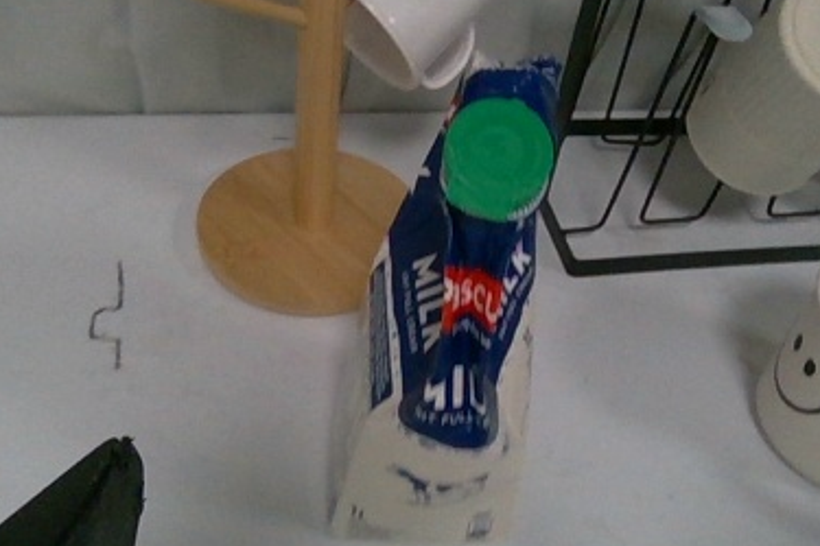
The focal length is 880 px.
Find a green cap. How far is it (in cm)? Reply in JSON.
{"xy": [499, 153], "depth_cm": 23.5}
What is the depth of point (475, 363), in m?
0.27
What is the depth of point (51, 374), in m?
0.41
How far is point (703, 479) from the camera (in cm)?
40.7
